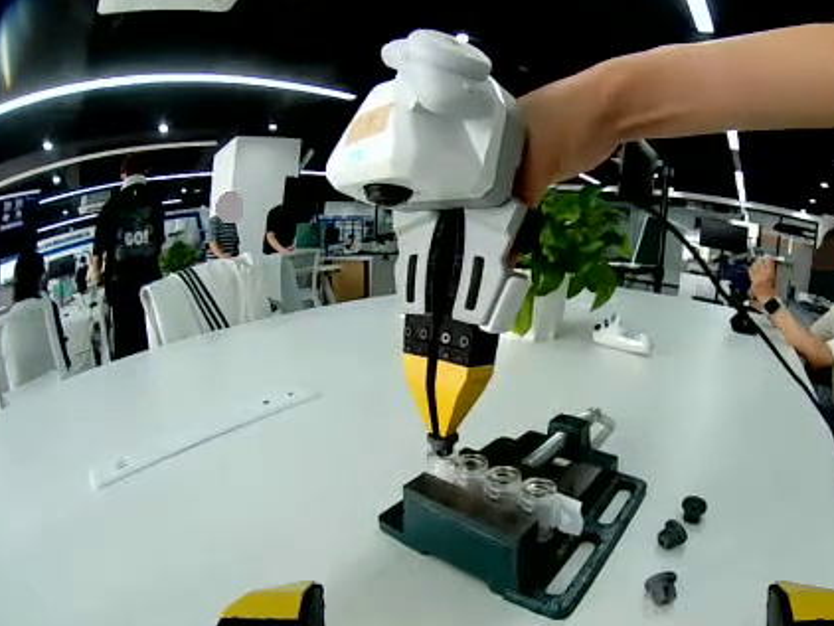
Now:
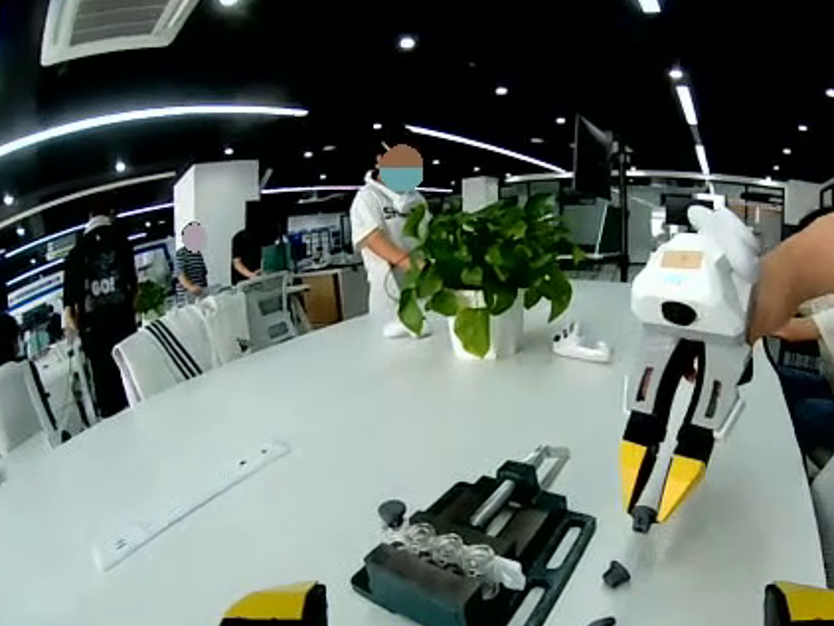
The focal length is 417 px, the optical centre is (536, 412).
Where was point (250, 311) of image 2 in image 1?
[284, 273]
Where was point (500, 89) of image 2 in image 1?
hidden
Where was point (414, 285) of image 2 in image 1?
hidden
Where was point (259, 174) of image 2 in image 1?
[301, 154]
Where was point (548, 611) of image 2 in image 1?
[600, 565]
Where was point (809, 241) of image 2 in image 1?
moved
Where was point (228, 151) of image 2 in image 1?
[272, 126]
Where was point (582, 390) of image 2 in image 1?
[623, 373]
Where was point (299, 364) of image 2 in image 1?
[333, 325]
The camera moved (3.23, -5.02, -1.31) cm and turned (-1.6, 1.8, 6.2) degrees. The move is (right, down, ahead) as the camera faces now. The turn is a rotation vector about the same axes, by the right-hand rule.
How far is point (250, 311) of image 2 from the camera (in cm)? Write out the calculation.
Same point in image 1: (284, 273)
Lens distortion: too large to triangulate
Depth: about 91.7 cm
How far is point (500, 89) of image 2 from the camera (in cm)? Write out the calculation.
Same point in image 1: hidden, so can't triangulate
Depth: about 340.1 cm
